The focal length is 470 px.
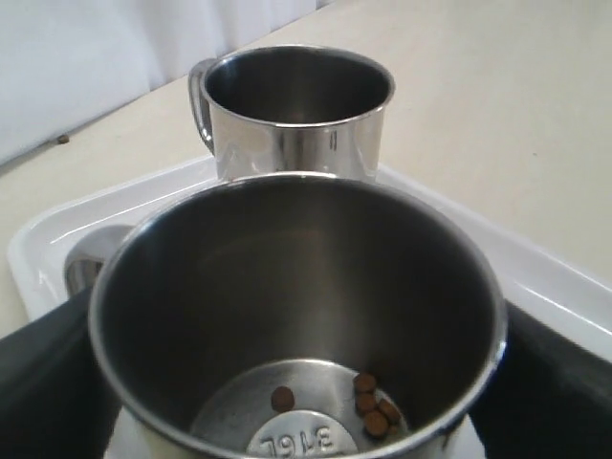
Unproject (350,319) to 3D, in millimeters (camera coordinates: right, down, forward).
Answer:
(13, 31, 131)

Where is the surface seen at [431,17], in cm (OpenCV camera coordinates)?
(16.5, -24.5, 61.3)

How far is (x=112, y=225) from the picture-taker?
25.4cm

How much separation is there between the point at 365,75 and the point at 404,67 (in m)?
0.260

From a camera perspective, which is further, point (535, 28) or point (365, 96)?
point (535, 28)

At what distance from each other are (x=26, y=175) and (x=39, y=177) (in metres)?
0.010

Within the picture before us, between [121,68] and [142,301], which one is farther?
[121,68]

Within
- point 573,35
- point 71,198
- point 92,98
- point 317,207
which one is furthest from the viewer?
point 573,35

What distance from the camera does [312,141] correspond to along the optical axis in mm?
178

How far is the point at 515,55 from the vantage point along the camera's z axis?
18.65 inches

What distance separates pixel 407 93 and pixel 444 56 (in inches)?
4.19

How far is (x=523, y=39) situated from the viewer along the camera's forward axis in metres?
0.519

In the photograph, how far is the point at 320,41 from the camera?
541 mm

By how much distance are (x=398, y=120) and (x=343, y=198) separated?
0.838 feet

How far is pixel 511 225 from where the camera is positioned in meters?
0.248

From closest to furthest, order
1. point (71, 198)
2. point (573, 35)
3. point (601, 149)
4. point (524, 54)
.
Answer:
point (71, 198)
point (601, 149)
point (524, 54)
point (573, 35)

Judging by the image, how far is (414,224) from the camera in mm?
109

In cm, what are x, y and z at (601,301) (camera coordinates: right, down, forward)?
(12.3, 3.9, 19.6)

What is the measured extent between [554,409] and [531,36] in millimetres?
546

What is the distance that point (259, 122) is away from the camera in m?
0.177

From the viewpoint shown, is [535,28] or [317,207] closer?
[317,207]

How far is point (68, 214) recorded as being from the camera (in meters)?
0.255

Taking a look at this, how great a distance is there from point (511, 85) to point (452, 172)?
16.6 cm
